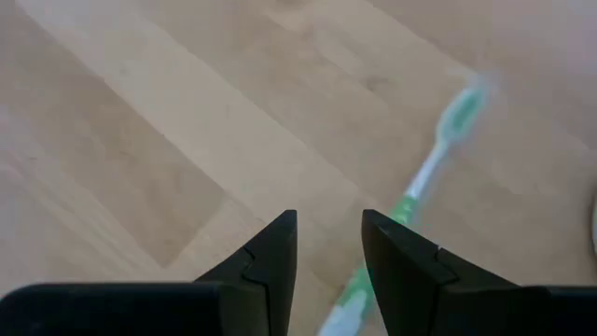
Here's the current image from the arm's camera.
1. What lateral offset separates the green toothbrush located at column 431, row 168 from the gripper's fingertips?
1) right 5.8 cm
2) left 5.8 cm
1
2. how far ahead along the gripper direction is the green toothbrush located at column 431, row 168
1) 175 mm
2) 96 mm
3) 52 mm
3
